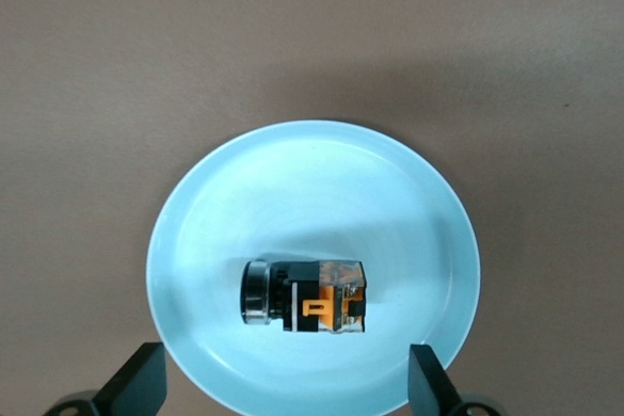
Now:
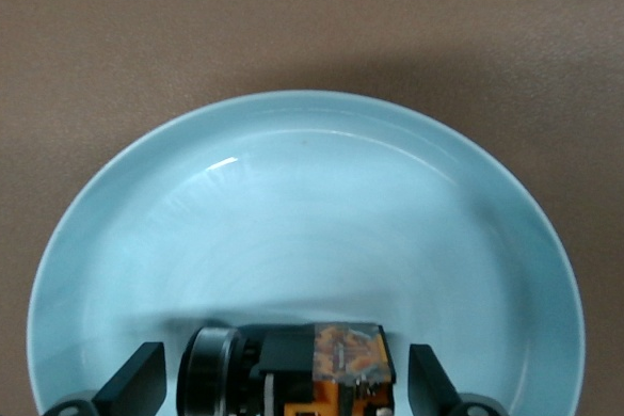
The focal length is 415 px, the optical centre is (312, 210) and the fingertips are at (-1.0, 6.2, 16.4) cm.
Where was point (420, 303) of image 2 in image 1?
[385, 247]
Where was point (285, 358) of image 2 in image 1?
[303, 274]
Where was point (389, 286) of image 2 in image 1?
[366, 237]
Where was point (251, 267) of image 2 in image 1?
[280, 224]
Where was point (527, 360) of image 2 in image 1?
[451, 284]
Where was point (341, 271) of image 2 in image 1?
[336, 227]
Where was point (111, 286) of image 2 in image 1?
[192, 237]
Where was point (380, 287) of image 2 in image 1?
[360, 237]
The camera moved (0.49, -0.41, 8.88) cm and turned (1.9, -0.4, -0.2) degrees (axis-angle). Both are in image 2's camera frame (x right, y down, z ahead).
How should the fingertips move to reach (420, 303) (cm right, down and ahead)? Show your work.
In image 1: (385, 247)
Lens distortion: small
Corrected for the turn = (385, 247) rotated by (-1.9, 0.4, 0.2) degrees = (388, 261)
Shift in y = 261 − 303 = -42 px
Pixels from centre = 261 − 210 = 51 px
Depth = (focal length × move down − pixels from centre × move ahead) ÷ shift = (415 × (-0.41) − 51 × 8.88) ÷ (-42) = (-170.15 − 452.88) ÷ (-42) = -623.03 ÷ (-42) = 14.8 cm
Right of the camera = (x − centre x) × depth ÷ focal length = (420 − 312) × 14.8 ÷ 415 = 3.9 cm
Down from the camera = (y − centre y) × depth ÷ focal length = (303 − 210) × 14.8 ÷ 415 = 3.3 cm
From the fingertips = (right, down, depth) − fingertips = (3.9, 3.3, 14.8) − (-1.0, 6.2, 16.4) = (4.9, -2.9, -1.6) cm
If I closed now, would that point be between the fingertips? no
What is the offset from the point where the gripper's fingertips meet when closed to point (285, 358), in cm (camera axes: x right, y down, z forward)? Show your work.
In image 1: (303, 274)
Lens distortion: small
Corrected for the turn = (303, 274) rotated by (-1.9, 0.4, 0.2) degrees = (306, 288)
Shift in y = 288 − 358 = -70 px
Pixels from centre = 288 − 210 = 78 px
Depth = (focal length × move down − pixels from centre × move ahead) ÷ shift = (415 × (-0.41) − 78 × 8.88) ÷ (-70) = (-170.15 − 692.64) ÷ (-70) = -862.79 ÷ (-70) = 12.3 cm
Right of the camera = (x − centre x) × depth ÷ focal length = (285 − 312) × 12.3 ÷ 415 = -0.8 cm
Down from the camera = (y − centre y) × depth ÷ focal length = (358 − 210) × 12.3 ÷ 415 = 4.4 cm
From the fingertips = (right, down, depth) − fingertips = (-0.8, 4.4, 12.3) − (-1.0, 6.2, 16.4) = (0.2, -1.8, -4.1) cm
If I closed now, would that point be between the fingertips? no
